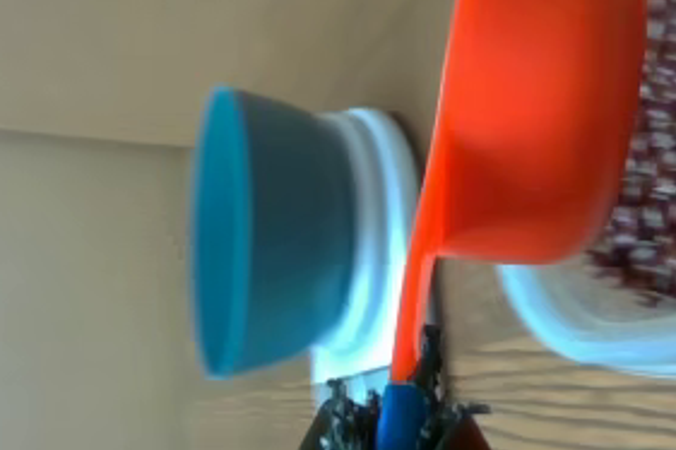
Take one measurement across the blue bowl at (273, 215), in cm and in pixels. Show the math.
Physical size ≈ 13.9 cm
Edge pixels: (274, 99), (274, 362)
Size in pixels = 362 − 99 = 263 px
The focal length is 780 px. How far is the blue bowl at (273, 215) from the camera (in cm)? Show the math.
Depth = focal length × physical size ÷ size in pixels = 780 × 13.9 ÷ 263 = 41.2 cm
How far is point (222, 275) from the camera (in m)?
0.515
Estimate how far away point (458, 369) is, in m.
0.394
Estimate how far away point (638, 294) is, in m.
0.206
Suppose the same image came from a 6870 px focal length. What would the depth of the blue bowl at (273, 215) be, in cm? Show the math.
Depth = focal length × physical size ÷ size in pixels = 6870 × 13.9 ÷ 263 = 363.1 cm
